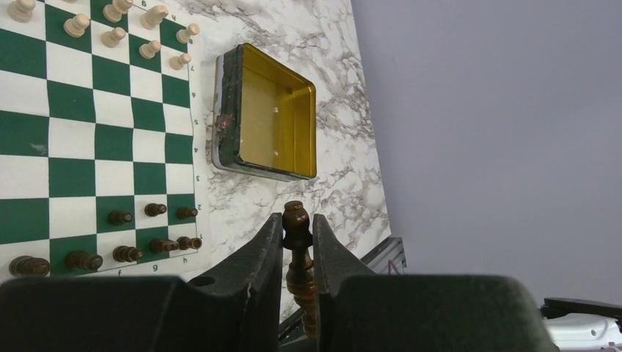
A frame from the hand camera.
Depth reading at the spot at (455, 45)?

Roughly 75.0 cm.

Is the spot at (29, 83) located more distant from the camera compared to the spot at (518, 250)? Answer yes or no.

no

Is the camera more than 100 cm away from the spot at (284, 110)? Answer yes or no.

no

The spot at (198, 50) and the spot at (512, 262): how much farther off is the second one?

by 33.1 cm

Depth of the spot at (571, 41) from the viewer?

Estimated at 63.2 cm.

what is distance between the spot at (571, 41) and the spot at (284, 110)

It comes to 59.4 cm.

Tell me how far it is between the spot at (198, 50) and the spot at (455, 45).

60.6 cm

